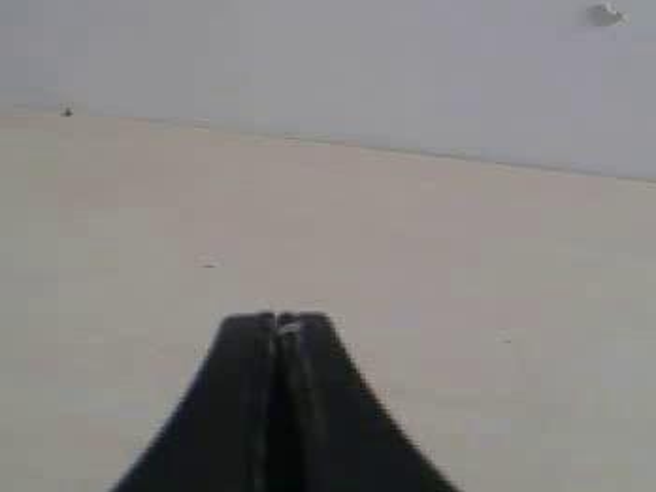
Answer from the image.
Could you estimate how far point column 266, row 210 is from the camera? Reply in plain English. The scene depth at point column 266, row 210 is 61.3 cm.
Tell me how far into the scene point column 153, row 117 sits, measured from the camera. Reply in plain English. The distance from the camera to point column 153, row 117 is 71.7 cm.
100 cm — is point column 402, row 151 closer than that to the camera? True or false? true
Is it point column 230, row 455 or point column 579, row 215 that's closer to the camera? Reply in plain English. Between point column 230, row 455 and point column 579, row 215, the one that comes first in depth is point column 230, row 455.
Camera-wise, point column 4, row 460 or point column 408, row 227, which is closer? Reply in plain English. In this photo, of point column 4, row 460 and point column 408, row 227, the one closer to the camera is point column 4, row 460.
Straight-line distance, point column 402, row 151 to point column 230, row 455? Reply in plain English. The straight-line distance between point column 402, row 151 and point column 230, row 455 is 64.2 cm.
